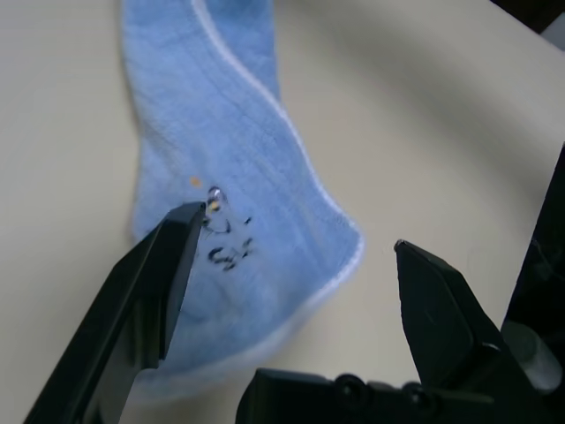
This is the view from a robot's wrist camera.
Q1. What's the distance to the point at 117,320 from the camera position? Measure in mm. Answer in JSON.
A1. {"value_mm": 69}

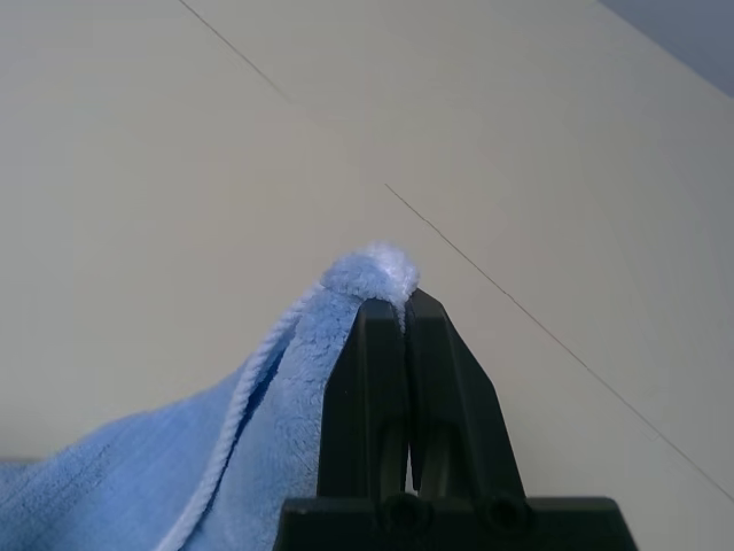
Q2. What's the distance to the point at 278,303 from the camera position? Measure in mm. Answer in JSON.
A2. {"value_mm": 309}

